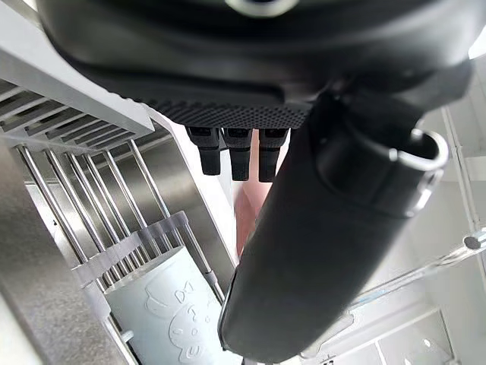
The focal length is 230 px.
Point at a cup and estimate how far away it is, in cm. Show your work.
Pixel: (171, 319)
Edges: (133, 348), (216, 299)
Apparent span = sqrt((216 - 133)^2 + (348 - 299)^2) = 96 px
Actual span: about 8.0 cm
Depth = focal length * actual span / apparent span = 230 * 8.0 / 96 = 19.2 cm
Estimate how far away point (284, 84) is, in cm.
4.7
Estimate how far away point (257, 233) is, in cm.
6.4
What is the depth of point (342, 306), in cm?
6.1
